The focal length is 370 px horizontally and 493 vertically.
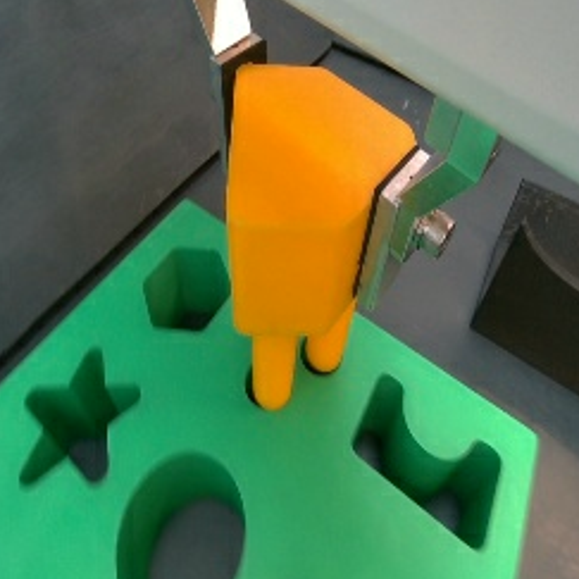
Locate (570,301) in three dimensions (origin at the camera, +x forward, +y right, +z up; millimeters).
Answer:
(219, 163, -5)

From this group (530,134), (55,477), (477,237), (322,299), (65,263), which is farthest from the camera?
(477,237)

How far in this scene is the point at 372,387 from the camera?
18.8 cm

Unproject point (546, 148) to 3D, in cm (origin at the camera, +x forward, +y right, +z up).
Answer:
(6.4, 4.4, 1.8)

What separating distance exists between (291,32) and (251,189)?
15.09 inches

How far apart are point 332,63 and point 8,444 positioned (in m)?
0.44

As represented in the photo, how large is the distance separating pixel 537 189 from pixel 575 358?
112mm

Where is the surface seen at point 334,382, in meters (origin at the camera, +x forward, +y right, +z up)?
(0.188, 0.023, -0.035)

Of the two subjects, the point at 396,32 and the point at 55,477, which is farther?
the point at 55,477

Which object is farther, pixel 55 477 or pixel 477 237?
pixel 477 237

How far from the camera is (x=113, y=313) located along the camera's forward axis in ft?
0.67

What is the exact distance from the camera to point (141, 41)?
312mm

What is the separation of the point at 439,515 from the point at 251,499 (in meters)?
0.11

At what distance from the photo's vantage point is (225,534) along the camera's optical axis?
193 mm

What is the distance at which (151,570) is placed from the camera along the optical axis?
0.18m

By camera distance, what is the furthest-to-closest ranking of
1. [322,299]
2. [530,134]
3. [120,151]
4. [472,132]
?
[120,151] → [322,299] → [472,132] → [530,134]

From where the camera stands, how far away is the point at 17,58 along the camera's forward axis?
25.2 centimetres

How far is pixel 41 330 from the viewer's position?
0.838 feet

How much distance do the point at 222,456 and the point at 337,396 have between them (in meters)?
0.06

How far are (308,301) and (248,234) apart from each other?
27mm

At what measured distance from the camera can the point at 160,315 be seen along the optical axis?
0.24m

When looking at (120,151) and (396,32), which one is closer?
(396,32)

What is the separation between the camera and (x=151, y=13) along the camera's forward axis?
0.32 meters
